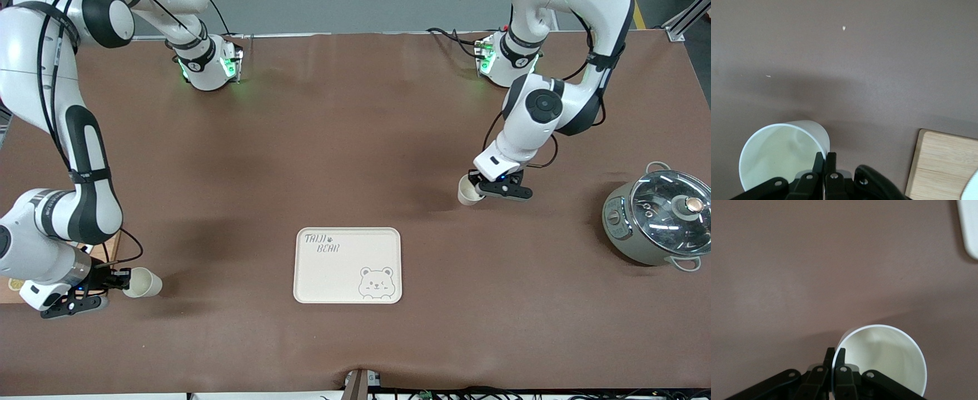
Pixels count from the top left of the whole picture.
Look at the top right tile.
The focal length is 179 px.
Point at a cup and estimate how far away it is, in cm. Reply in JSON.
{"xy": [778, 154], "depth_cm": 19.4}
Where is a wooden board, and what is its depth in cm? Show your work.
Position in the image: (947, 169)
Opposite edges: (911, 164), (970, 177)
Size in pixels = sqrt((970 - 911)**2 + (177 - 164)**2) = 60 px
Real size ~ 7.9 cm
Distance = focal length * real size / size in pixels = 179 * 7.9 / 60 = 23.6 cm
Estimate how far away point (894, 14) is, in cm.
24.6
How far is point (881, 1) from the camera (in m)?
0.246
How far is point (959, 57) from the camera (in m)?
0.248
